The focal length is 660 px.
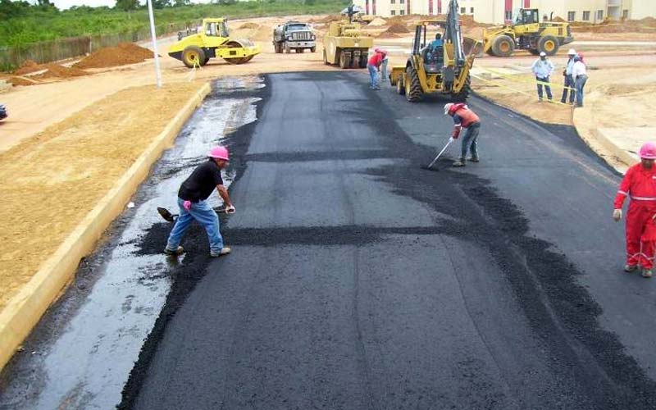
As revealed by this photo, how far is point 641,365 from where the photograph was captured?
6109 millimetres

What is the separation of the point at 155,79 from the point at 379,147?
19940 millimetres

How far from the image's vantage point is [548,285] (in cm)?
788

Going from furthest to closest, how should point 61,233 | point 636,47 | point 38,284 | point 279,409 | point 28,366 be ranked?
point 636,47 > point 61,233 > point 38,284 > point 28,366 > point 279,409

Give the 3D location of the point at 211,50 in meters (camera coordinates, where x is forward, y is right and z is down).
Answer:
(36.94, -6.47, -8.62)

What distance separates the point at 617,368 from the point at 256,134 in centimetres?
1209

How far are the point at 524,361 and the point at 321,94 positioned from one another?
1773 centimetres

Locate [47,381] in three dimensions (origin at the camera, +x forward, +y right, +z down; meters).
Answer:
(6.31, -2.68, 1.68)

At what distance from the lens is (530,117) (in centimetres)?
1905

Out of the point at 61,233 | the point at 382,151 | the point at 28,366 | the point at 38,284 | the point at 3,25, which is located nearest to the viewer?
the point at 28,366

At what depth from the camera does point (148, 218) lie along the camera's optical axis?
10.9 metres

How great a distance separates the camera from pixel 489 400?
5.59 metres

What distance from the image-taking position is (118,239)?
10.0 m

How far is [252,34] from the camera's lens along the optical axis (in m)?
70.9

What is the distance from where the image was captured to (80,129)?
18453mm

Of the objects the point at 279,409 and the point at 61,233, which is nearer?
the point at 279,409

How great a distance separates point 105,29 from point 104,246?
2474 inches

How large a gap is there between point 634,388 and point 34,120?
2071 centimetres

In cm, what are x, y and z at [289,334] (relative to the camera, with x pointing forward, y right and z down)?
(680, -39, 134)

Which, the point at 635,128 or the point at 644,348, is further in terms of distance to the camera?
the point at 635,128

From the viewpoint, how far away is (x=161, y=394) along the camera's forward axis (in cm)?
587

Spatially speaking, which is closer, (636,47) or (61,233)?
(61,233)

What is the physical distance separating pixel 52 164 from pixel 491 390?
11.5 metres
